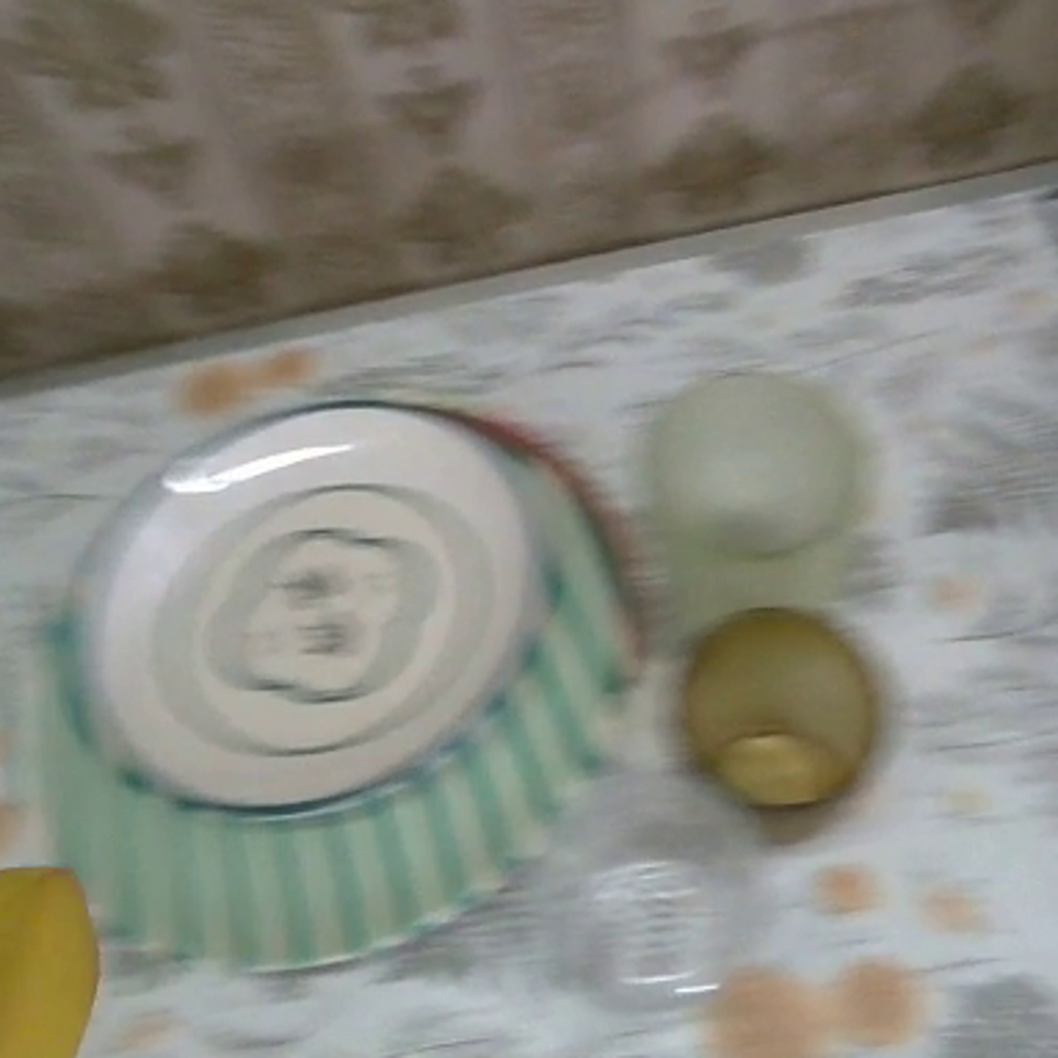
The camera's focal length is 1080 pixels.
If pixels are streamed from the bottom row upward, does the pale-green cup at (752, 470) arrive before the amber cup at (783, 711)?
No
After spinning the image a half circle, would the pale-green cup at (752, 470) lie left or right of centre?
Left
